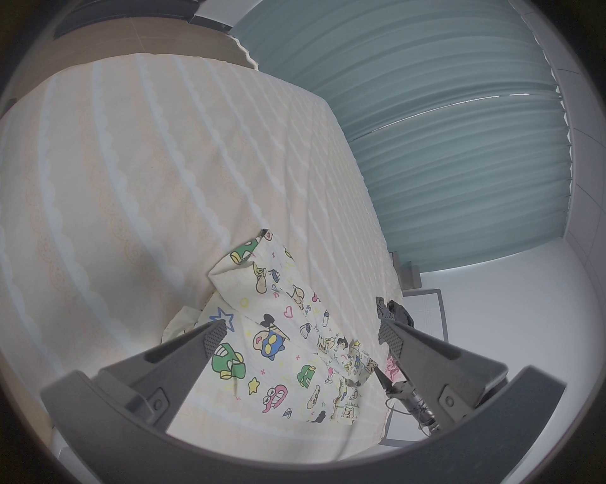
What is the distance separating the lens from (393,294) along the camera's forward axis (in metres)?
1.150

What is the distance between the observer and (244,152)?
0.825ft

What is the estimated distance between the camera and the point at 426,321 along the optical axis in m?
1.233

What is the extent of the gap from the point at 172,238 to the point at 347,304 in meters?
0.457

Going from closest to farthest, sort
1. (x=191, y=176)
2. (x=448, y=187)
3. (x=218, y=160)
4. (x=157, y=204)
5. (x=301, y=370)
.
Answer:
(x=157, y=204) → (x=191, y=176) → (x=218, y=160) → (x=301, y=370) → (x=448, y=187)

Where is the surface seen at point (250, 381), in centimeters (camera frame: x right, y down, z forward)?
(-6.0, 15.8, 14.5)

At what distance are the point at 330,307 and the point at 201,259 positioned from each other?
298mm

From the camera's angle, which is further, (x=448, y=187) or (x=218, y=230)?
(x=448, y=187)

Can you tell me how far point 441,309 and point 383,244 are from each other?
99.9 cm

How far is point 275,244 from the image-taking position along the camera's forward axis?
0.242 m

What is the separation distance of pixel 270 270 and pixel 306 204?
8.12 inches

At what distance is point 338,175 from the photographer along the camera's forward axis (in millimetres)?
628

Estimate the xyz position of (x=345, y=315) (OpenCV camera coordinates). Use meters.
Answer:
(0.119, 0.205, 0.427)

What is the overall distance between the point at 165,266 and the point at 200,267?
0.039 m

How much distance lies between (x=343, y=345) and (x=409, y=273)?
180.9 centimetres

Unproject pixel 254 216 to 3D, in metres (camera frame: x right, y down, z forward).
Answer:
(-0.075, -0.040, 0.245)

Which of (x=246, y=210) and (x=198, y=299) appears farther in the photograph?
(x=246, y=210)

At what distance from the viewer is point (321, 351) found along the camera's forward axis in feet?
0.895

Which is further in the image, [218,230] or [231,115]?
[231,115]

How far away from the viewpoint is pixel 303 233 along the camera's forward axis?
0.337m

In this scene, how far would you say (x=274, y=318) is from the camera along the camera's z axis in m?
0.205

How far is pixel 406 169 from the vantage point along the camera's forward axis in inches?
45.76

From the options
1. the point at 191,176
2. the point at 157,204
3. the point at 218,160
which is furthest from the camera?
the point at 218,160
